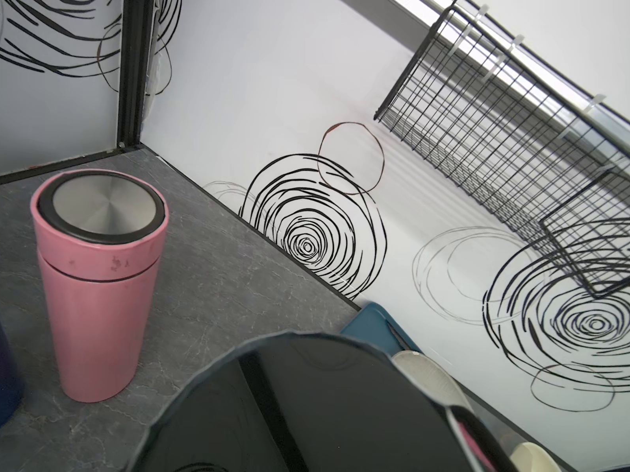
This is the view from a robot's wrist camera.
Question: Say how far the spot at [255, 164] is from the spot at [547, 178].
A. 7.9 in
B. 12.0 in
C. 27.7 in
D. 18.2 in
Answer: D

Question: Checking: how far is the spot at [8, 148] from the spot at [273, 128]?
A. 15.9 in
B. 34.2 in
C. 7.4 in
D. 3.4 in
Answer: A

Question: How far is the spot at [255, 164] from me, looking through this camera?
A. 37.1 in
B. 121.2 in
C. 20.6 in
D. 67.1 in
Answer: C

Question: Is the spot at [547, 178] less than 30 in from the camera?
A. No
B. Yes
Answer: B

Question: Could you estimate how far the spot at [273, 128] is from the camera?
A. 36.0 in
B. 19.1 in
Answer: B

